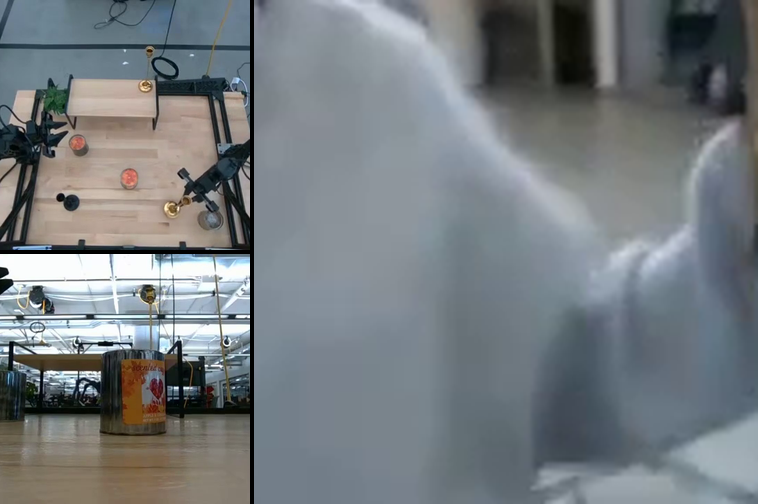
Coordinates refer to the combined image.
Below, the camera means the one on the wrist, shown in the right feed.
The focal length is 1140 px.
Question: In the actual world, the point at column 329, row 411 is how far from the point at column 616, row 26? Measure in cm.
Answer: They're about 446.1 cm apart.

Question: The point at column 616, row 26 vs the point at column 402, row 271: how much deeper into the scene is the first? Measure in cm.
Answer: Something like 429.1 cm.

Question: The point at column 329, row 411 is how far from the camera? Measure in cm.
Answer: It's roughly 50.7 cm from the lens.

